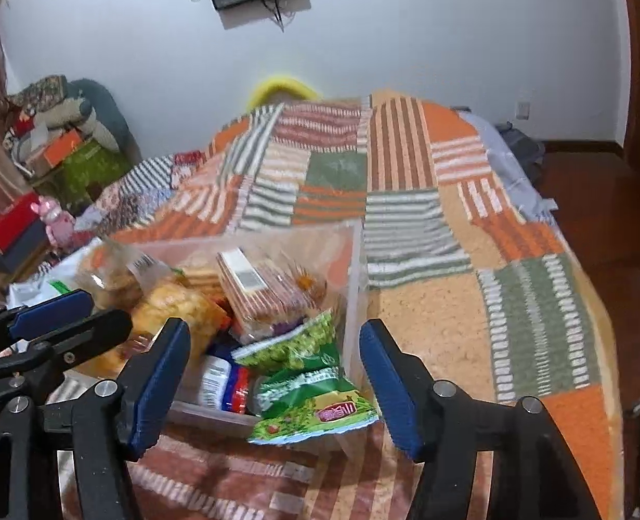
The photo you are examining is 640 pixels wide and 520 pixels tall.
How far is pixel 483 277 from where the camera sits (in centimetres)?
25.3

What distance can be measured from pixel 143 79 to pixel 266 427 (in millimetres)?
1764

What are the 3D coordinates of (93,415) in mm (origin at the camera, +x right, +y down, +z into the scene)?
(-52, 39, 56)

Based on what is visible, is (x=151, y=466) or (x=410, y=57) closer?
(x=151, y=466)

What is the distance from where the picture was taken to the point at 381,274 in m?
0.308

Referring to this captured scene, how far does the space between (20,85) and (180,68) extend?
1.282 meters

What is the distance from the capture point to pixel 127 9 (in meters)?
1.008

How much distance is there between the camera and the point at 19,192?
1.142m

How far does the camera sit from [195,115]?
57.08 inches

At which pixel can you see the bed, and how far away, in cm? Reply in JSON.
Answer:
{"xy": [428, 224], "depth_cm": 44.1}

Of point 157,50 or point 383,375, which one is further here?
point 157,50

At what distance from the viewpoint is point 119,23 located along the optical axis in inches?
41.39

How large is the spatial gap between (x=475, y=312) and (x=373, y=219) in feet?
0.912

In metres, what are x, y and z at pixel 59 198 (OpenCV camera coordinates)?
(-1.319, -0.307, 1.223)

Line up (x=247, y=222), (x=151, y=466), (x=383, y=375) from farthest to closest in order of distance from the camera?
(x=247, y=222) > (x=151, y=466) > (x=383, y=375)

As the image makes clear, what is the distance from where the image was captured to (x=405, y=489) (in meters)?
0.162

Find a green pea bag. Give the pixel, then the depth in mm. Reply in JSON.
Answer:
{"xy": [309, 396], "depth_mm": 136}

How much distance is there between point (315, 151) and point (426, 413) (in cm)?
57.6

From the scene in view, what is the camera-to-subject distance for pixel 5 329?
0.369ft

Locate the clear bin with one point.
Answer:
(355,266)
